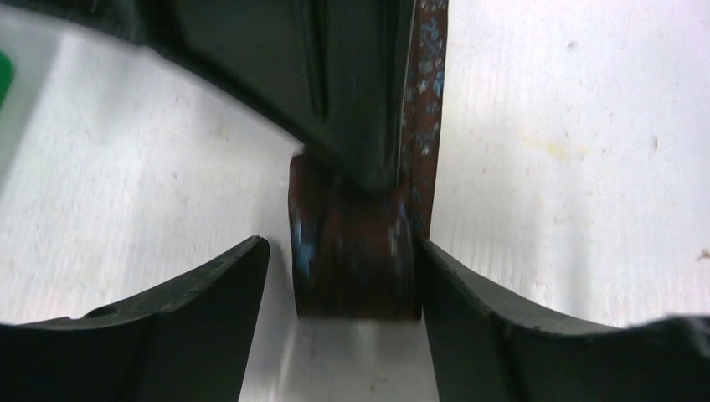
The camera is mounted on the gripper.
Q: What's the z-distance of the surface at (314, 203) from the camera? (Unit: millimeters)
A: 120
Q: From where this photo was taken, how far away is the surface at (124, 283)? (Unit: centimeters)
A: 15.7
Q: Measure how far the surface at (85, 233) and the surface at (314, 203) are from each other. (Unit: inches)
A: 4.6
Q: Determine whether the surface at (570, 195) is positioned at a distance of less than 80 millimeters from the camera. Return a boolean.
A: false
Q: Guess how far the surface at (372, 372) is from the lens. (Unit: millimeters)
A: 146
